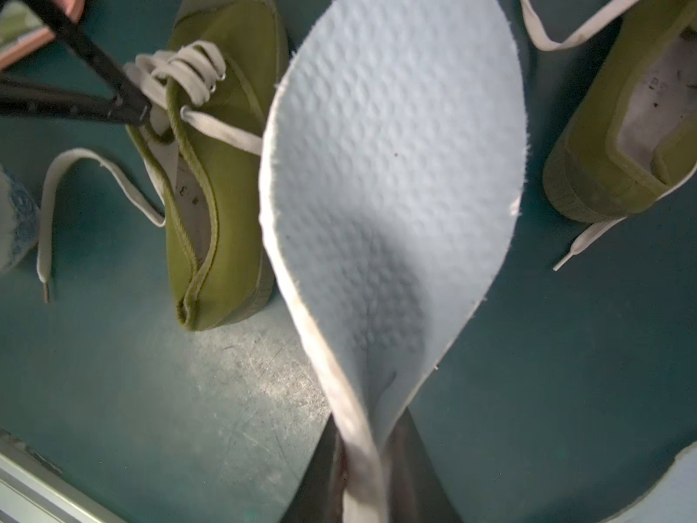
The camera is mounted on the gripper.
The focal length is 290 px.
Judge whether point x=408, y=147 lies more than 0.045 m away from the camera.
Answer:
Yes
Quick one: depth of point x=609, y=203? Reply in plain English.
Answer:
Depth: 0.182 m.
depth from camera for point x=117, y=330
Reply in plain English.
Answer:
About 0.278 m from the camera.
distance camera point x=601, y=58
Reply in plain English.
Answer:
0.236 m.
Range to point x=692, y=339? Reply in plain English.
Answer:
Estimated at 0.219 m.
